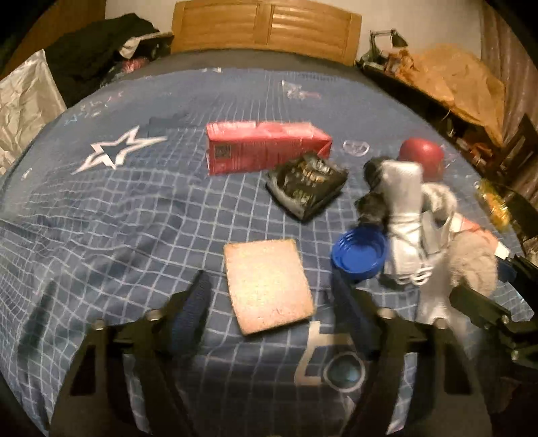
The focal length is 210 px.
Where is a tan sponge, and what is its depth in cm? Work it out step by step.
Pixel: (267, 282)
Opposite edges: (228, 291), (304, 272)
Apparent size = √((304 - 228)² + (291 - 272)²) = 78 px
True size ≈ 3.8 cm
Depth = focal length × true size / apparent size = 210 × 3.8 / 78 = 10.2 cm
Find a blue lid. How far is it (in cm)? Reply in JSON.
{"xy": [358, 252], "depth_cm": 13.2}
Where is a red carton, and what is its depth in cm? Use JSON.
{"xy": [266, 148], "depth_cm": 17.6}
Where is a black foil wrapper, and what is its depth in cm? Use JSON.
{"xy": [308, 186], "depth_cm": 15.7}
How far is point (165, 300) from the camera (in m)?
0.102
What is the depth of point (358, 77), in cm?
83.6
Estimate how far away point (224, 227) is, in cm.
14.1
